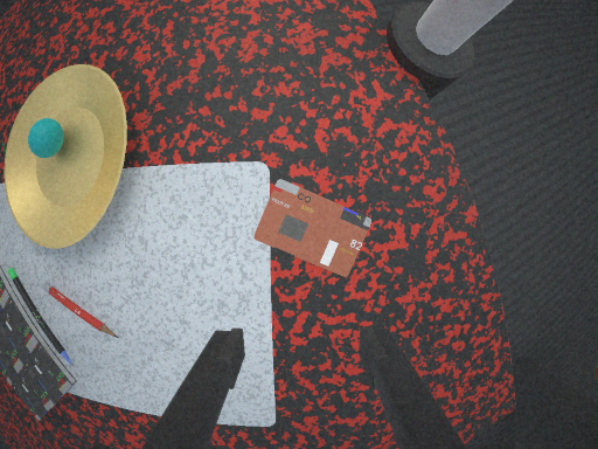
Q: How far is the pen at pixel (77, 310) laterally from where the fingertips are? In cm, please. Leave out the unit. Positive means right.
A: -22.5
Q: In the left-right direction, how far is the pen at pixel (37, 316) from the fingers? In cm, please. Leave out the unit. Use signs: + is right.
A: -29.9
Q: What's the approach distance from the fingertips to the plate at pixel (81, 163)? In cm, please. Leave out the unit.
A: 10.9
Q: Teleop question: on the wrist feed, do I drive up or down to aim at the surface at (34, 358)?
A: down
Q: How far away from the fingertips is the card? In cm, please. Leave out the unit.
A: 12.6
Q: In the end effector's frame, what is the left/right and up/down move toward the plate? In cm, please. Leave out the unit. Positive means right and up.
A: (-21.3, +10.5)
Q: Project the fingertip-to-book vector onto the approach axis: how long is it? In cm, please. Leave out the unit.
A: 9.2
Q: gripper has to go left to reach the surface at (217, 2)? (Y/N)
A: Y
